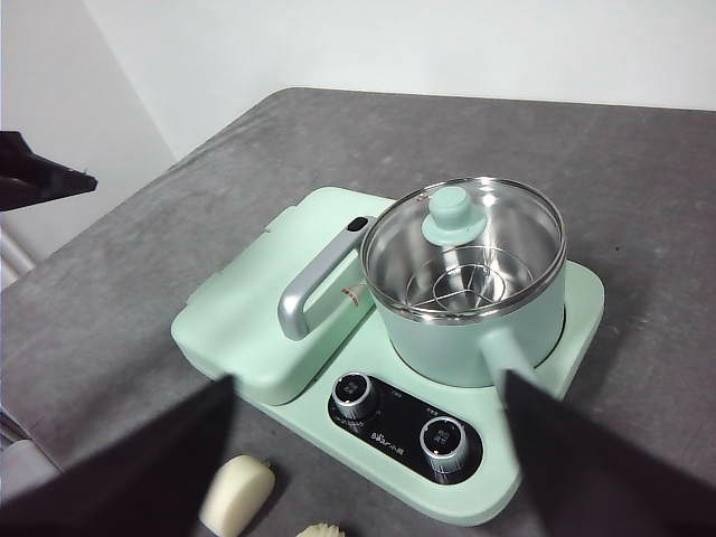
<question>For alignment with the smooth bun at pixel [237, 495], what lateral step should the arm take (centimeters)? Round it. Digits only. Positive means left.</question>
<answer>+10</answer>
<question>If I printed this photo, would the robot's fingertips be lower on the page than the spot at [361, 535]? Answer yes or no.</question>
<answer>no</answer>
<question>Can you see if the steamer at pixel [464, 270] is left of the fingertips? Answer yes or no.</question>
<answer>no</answer>
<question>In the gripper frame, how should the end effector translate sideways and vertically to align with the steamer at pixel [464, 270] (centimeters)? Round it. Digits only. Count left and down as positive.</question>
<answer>(-8, +8)</answer>
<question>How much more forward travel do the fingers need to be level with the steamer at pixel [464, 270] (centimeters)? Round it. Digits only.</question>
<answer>28</answer>
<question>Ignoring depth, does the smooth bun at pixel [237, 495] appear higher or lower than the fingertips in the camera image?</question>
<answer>lower</answer>
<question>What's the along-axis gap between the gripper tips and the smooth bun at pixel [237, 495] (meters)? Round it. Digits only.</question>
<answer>0.21</answer>
